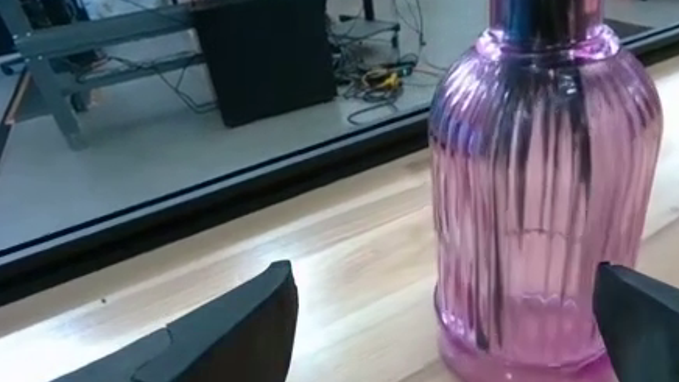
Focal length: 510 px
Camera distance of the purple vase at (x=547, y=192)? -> The distance between the lens and the purple vase at (x=547, y=192) is 4.9 inches.
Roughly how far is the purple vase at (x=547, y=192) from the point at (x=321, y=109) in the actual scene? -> The actual distance between the purple vase at (x=547, y=192) and the point at (x=321, y=109) is close to 98.1 inches.
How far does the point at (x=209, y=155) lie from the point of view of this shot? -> The point at (x=209, y=155) appears at a camera distance of 91.7 inches.
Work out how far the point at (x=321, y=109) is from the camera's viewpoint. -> The camera is separated from the point at (x=321, y=109) by 101.5 inches.
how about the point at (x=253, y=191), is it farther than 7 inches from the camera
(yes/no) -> Yes
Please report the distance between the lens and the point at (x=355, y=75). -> The range from the camera to the point at (x=355, y=75) is 113.3 inches.
